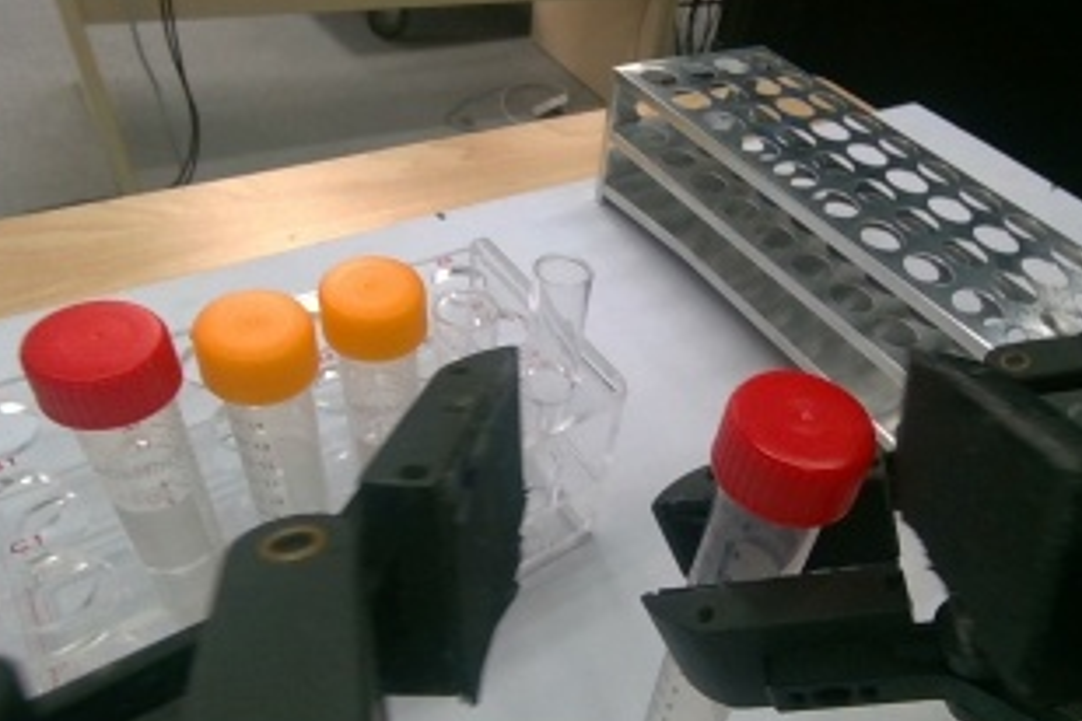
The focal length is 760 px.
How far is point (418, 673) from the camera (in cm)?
7.4
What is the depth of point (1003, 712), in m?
0.097
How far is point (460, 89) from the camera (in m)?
1.998
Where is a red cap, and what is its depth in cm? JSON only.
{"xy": [99, 358], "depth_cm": 12.0}
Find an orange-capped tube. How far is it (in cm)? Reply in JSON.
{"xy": [253, 341], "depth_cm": 13.5}
